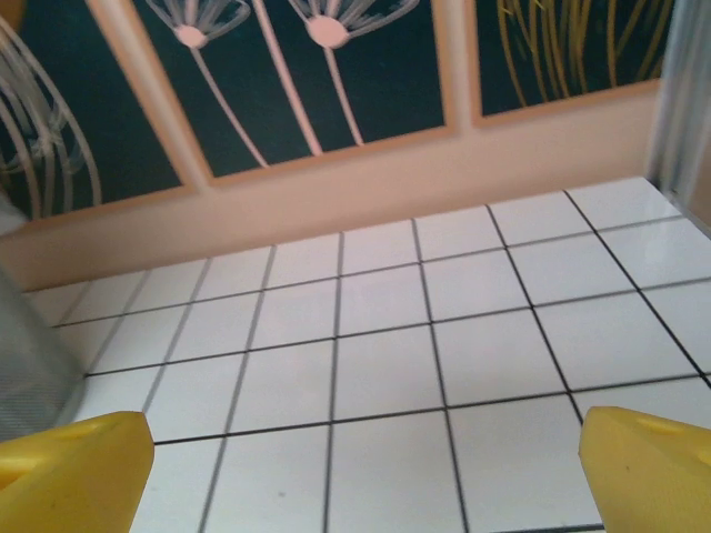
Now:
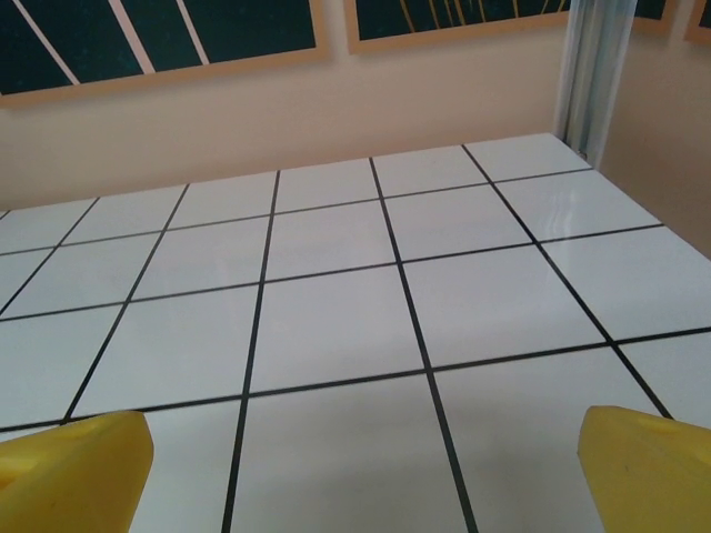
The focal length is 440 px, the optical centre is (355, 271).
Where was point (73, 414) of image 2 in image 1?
[332, 417]
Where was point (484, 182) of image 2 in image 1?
[589, 231]
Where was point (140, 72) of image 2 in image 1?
[311, 155]
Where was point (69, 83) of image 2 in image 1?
[260, 166]
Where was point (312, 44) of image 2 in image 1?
[442, 123]
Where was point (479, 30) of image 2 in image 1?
[580, 100]
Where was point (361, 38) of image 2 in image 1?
[483, 115]
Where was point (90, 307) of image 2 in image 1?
[309, 340]
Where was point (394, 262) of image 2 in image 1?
[527, 306]
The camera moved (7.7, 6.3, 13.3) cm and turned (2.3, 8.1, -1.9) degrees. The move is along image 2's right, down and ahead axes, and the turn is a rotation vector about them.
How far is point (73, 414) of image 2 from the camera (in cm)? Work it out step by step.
Same point in image 1: (332, 417)
Lens distortion: small
Corrected for the turn = (332, 417) rotated by (-2.3, -8.1, 1.9) degrees = (263, 438)
Parallax in x = 263 - 73 = 190 px
Pixels from centre = 263 - 355 = -92 px
Depth = (focal length * move right - pixels from centre * move ahead) / parallax = (440 * 7.7 - (-92) * 13.3) / 190 = (3388 - (-1223.6)) / 190 = 4611.6 / 190 = 24.3 cm
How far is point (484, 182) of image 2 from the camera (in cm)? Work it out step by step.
Same point in image 1: (589, 231)
Lens distortion: small
Corrected for the turn = (589, 231) rotated by (-2.3, -8.1, 1.9) degrees = (515, 257)
Parallax in y = 257 - 182 = 75 px
Pixels from centre = 257 - 271 = -14 px
Depth = (focal length * move down - pixels from centre * move ahead) / parallax = (440 * 6.3 - (-14) * 13.3) / 75 = (2772 - (-186.2)) / 75 = 2958.2 / 75 = 39.4 cm
